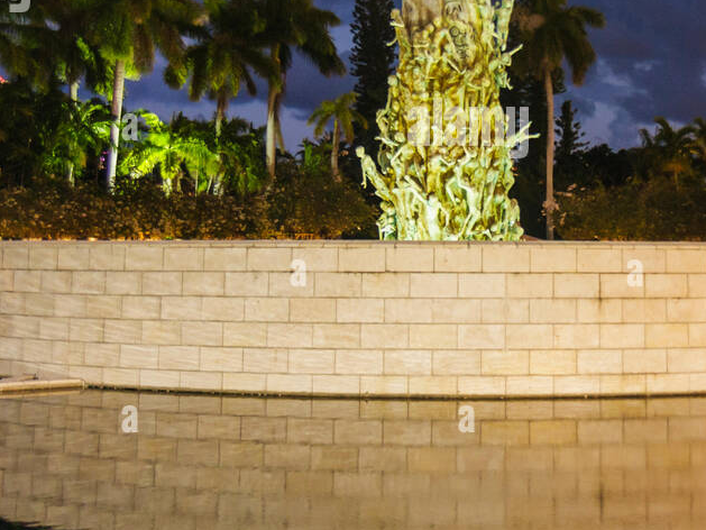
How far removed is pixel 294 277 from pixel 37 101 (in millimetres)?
31634

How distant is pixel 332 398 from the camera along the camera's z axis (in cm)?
1018

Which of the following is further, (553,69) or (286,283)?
(553,69)

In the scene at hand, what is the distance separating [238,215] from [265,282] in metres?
14.7

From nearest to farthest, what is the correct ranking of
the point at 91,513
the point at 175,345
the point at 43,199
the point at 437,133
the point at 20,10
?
the point at 91,513, the point at 175,345, the point at 437,133, the point at 43,199, the point at 20,10

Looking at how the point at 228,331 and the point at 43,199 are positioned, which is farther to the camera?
the point at 43,199

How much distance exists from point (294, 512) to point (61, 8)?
3448cm

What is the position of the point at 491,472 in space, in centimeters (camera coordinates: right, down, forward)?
(97, 143, 706)

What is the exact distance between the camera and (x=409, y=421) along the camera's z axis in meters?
9.02

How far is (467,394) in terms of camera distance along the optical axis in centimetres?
1001

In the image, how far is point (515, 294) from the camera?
9940 millimetres

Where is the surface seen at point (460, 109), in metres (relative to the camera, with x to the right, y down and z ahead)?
(1.51, -2.18, 13.93)

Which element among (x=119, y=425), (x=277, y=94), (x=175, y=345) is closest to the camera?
(x=119, y=425)

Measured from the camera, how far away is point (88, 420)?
9.27m

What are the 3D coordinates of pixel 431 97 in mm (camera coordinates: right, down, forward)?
(1102, -2357, 13998)

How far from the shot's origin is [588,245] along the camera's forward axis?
10039mm

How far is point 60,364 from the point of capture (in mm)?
11376

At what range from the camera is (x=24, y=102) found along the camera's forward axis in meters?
38.7

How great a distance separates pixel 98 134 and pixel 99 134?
65 millimetres

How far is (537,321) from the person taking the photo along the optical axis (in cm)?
994

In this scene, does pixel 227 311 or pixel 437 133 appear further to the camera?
pixel 437 133

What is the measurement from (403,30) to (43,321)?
254 inches

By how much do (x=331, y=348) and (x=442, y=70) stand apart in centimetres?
539
